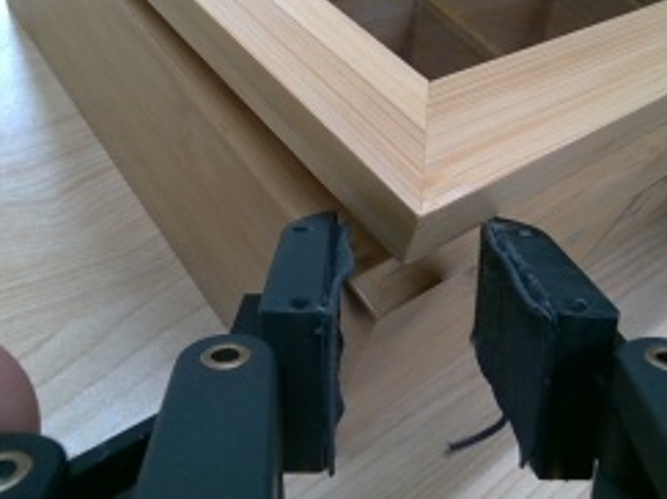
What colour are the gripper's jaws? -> Black
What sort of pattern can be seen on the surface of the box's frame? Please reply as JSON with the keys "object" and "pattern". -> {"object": "box frame", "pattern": "straight wood grain lines"}
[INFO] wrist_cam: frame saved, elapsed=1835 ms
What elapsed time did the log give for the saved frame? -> The log gave an elapsed time of 1835 ms.
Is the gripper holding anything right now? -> No, nothing
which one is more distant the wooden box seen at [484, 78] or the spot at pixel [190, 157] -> the spot at pixel [190, 157]
